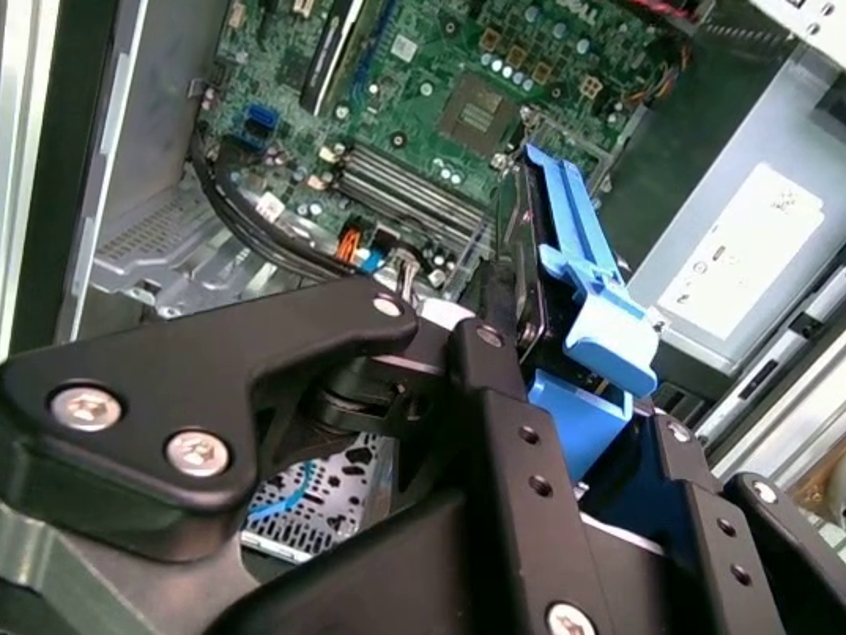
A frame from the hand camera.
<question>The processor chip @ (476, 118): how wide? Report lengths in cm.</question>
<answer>4.1 centimeters or so.</answer>
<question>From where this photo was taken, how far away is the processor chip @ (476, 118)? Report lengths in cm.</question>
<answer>The depth is 39.6 centimeters.</answer>
